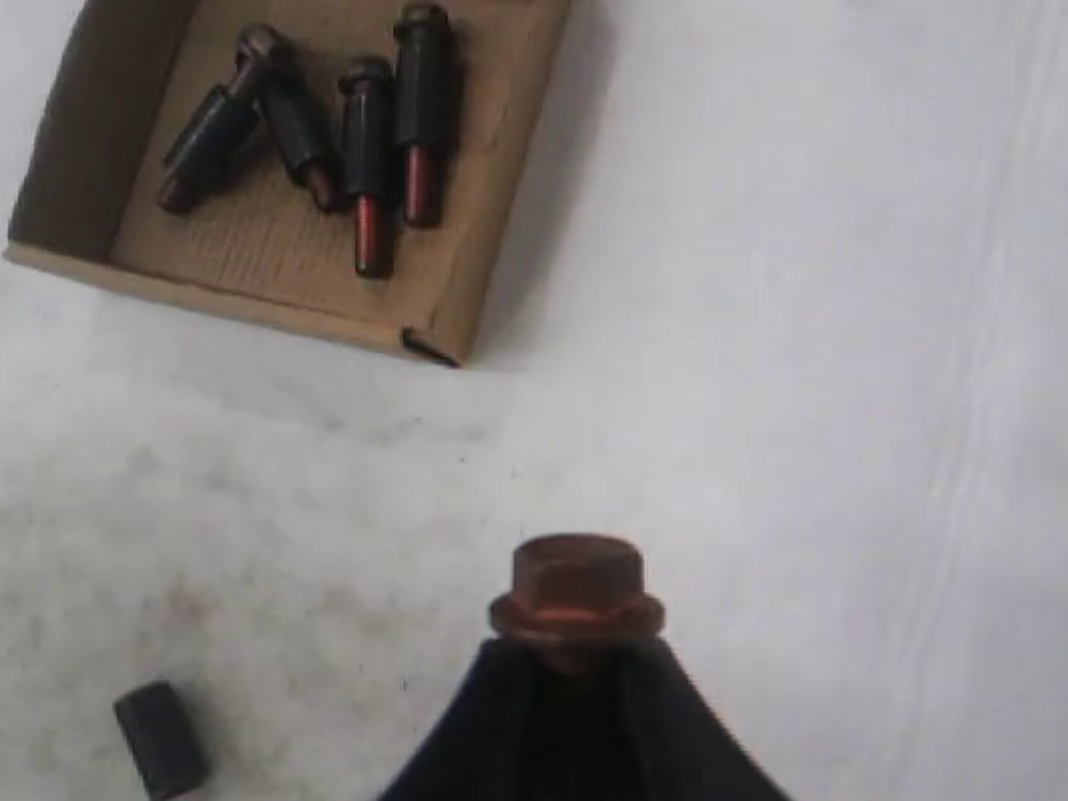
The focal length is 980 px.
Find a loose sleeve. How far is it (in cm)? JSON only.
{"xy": [163, 741], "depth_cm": 30.5}
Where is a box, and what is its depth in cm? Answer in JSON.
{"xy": [235, 302], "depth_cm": 29.7}
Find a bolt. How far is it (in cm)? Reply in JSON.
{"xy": [575, 587], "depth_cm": 10.5}
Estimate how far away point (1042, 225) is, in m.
0.27
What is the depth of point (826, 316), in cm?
28.7
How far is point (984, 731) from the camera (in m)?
0.26
